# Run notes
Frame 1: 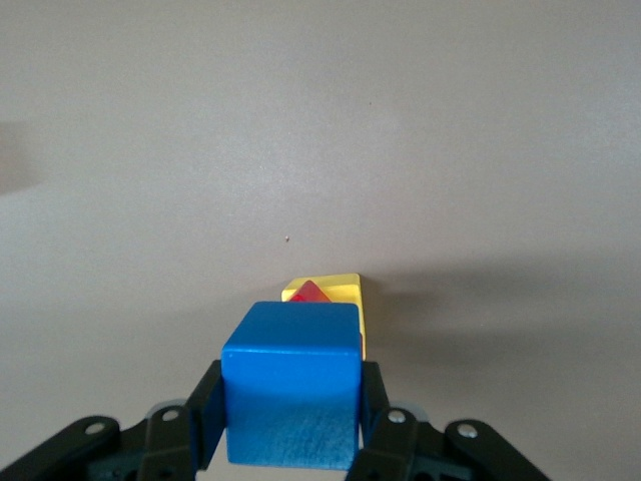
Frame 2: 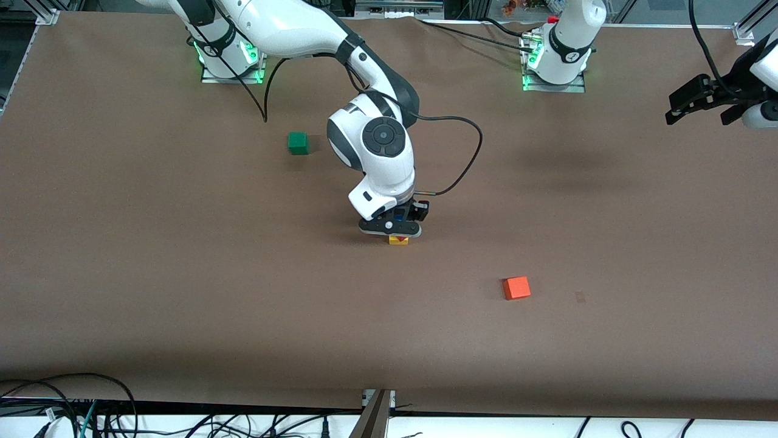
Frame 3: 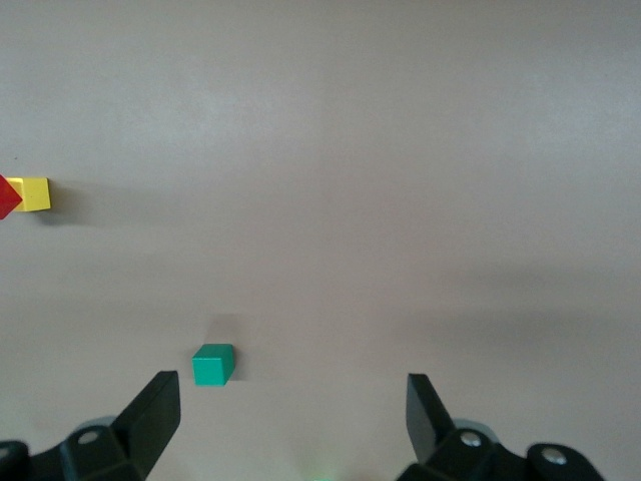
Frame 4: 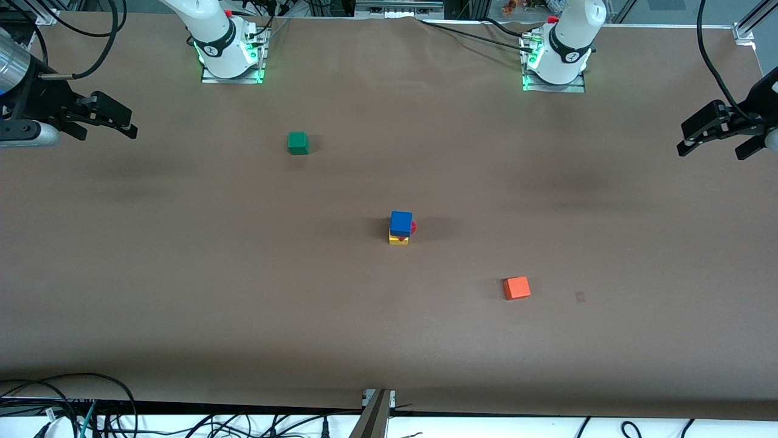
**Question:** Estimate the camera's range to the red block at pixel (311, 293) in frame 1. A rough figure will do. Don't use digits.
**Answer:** Twenty-three centimetres

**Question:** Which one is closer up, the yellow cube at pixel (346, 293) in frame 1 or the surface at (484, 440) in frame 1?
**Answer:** The surface at (484, 440) in frame 1

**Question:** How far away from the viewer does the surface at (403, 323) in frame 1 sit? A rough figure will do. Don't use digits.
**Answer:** Twenty-nine centimetres

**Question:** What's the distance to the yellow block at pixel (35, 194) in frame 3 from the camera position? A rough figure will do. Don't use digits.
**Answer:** Fifty-nine centimetres

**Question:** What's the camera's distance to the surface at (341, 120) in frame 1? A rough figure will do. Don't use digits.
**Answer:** Twenty-eight centimetres

